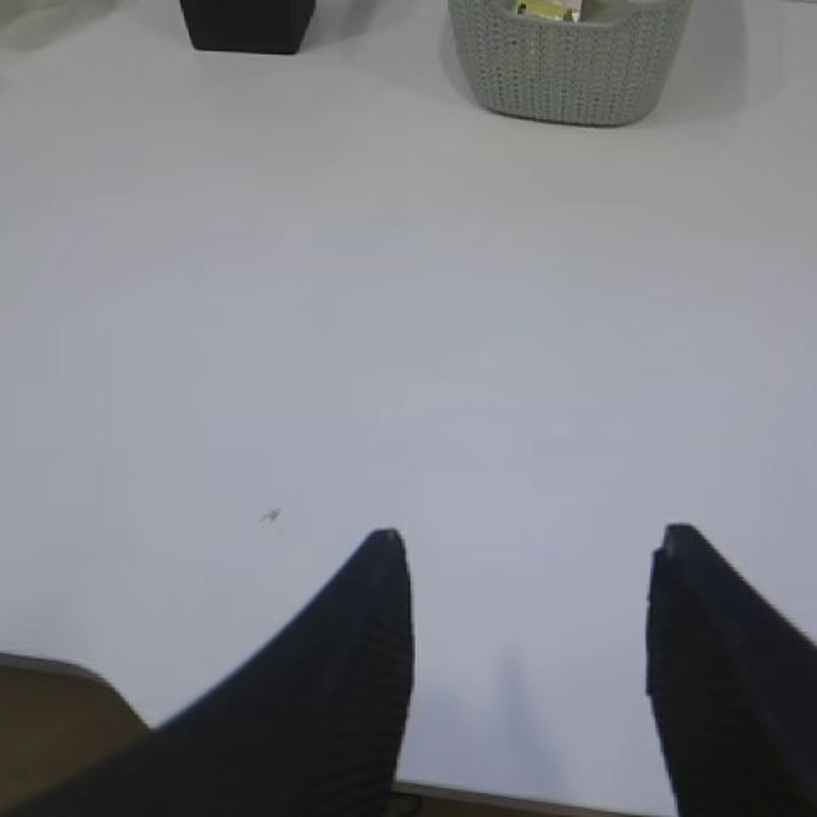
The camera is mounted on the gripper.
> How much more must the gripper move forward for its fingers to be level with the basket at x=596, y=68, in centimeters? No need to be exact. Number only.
44
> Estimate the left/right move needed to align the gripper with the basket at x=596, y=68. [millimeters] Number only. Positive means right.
51
